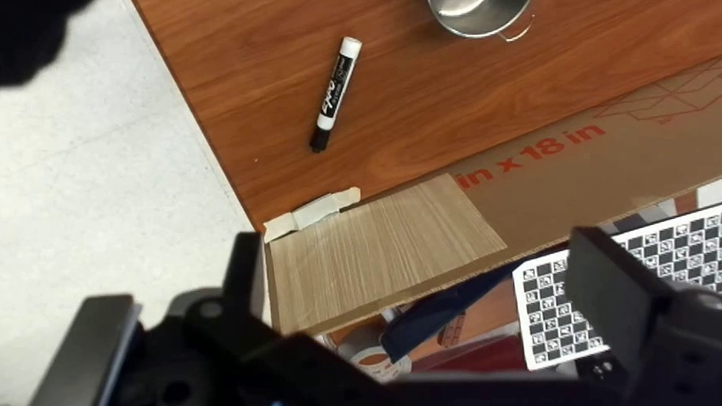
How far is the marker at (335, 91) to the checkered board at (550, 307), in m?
0.378

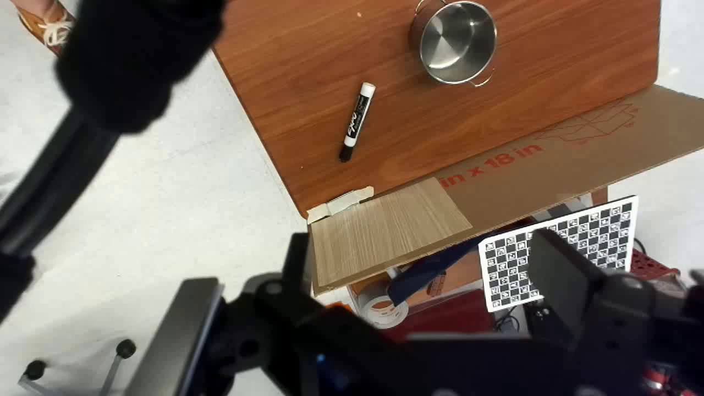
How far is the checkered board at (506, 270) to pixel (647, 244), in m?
1.580

